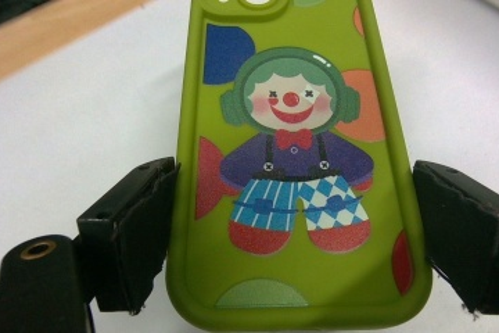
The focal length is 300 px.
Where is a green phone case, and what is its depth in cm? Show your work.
Pixel: (295, 247)
Edge pixels: (182, 165), (408, 165)
Apparent size = 408 − 182 = 226 px
Real size ≈ 6.7 cm
Depth = focal length × real size / apparent size = 300 × 6.7 / 226 = 8.9 cm
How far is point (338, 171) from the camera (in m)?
0.09
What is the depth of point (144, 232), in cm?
7.0
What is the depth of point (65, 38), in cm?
26.4
